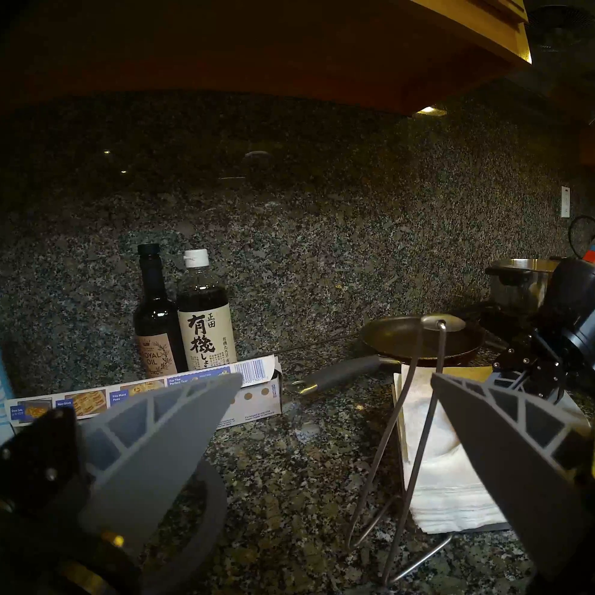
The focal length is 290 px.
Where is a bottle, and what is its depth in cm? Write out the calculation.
Position in the image: (201, 294)
Opposite edges: (178, 312), (228, 304)
Apparent span = √((228 − 178)² + (312 − 304)²) = 51 px
Actual span ≈ 6.4 cm
Distance from the camera = focal length × actual span ÷ apparent span = 290 × 6.4 ÷ 51 = 36.4 cm
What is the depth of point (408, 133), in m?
0.592
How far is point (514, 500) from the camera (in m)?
0.064
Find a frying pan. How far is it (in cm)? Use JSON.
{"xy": [390, 337], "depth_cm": 53.3}
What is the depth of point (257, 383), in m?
0.328
